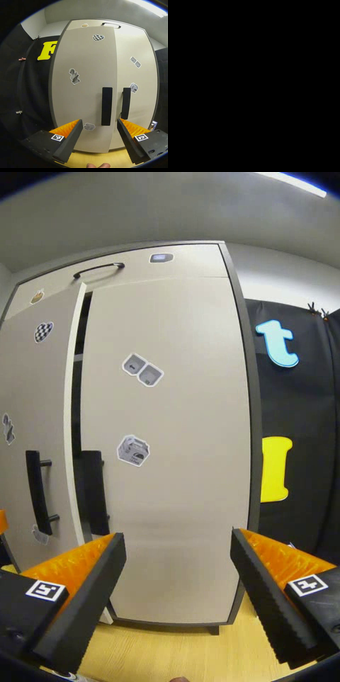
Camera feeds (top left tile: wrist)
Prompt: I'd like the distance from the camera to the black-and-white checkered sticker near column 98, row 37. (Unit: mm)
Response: roughly 235 millimeters

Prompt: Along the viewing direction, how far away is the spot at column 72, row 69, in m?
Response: roughly 0.256 meters

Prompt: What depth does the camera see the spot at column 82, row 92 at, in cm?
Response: roughly 24.0 centimeters

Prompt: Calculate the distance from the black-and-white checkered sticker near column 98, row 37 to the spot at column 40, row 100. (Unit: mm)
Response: roughly 875 millimeters

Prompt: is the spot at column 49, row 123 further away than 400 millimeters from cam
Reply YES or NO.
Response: YES

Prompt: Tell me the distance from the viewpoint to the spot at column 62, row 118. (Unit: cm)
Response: roughly 26.5 centimeters

